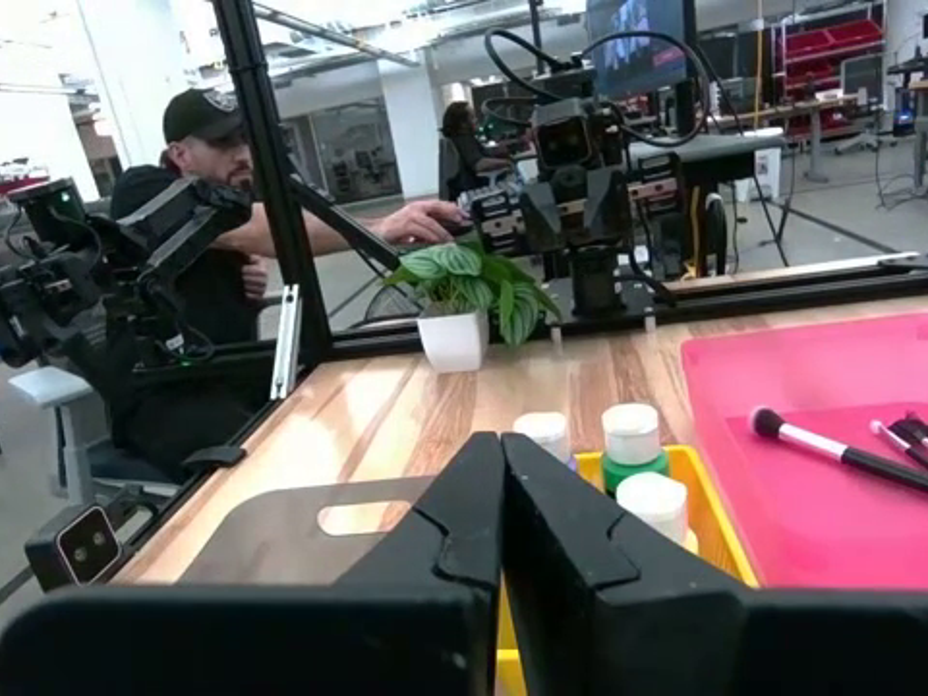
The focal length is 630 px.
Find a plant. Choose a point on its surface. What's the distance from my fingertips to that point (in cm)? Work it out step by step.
Where the fingertips would meet: pixel (503, 456), depth ≈ 10.9 cm
Plant: pixel (468, 281), depth ≈ 65.0 cm
Ahead = object depth - fingertip depth = 65.0 - 10.9 = 54.1 cm
Right of the fingertips ≈ 1.7 cm
Down from the fingertips ≈ -8.9 cm
Straight-line distance = sqrt(ahead^2 + right^2 + down^2) = sqrt(54.1^2 + 1.7^2 + (-8.9)^2) = 54.9 cm
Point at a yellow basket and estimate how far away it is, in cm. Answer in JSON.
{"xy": [708, 511], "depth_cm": 31.4}
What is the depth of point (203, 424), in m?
0.876
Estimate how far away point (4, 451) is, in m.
3.334
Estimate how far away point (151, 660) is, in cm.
3.5
